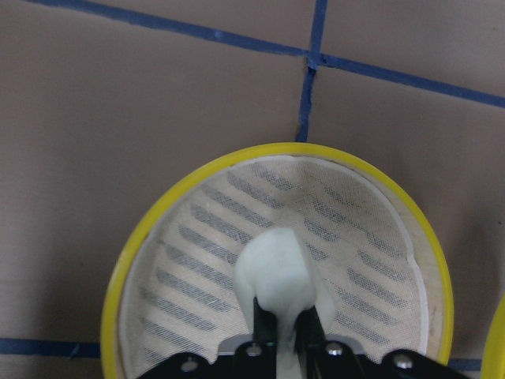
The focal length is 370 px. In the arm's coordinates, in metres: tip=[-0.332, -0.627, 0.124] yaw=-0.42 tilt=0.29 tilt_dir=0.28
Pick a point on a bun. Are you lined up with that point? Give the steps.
Bun: at (277, 271)
Going straight down, the gripper lands at: (281, 320)
Gap right in the image ≈ 0.005 m
Gap up in the image ≈ 0.018 m
Image right, in the arm's axes = (cos(yaw), sin(yaw)) = (cos(-0.42), sin(-0.42)) = (0.913, -0.408)
Image up, in the arm's axes = (-sin(yaw), cos(yaw)) = (0.408, 0.913)
Move = gap right × image right + gap up × image up = 0.005 × (0.913, -0.408) + 0.018 × (0.408, 0.913) = (0.012, 0.014) m
New position = tip + move = (-0.332, -0.627) + (0.012, 0.014) = (-0.320, -0.613) m
Distance to move = √(0.012² + 0.014²) = 0.018 m
Lined up (within 0.02 m)? 0.018 < 0.02, so yes
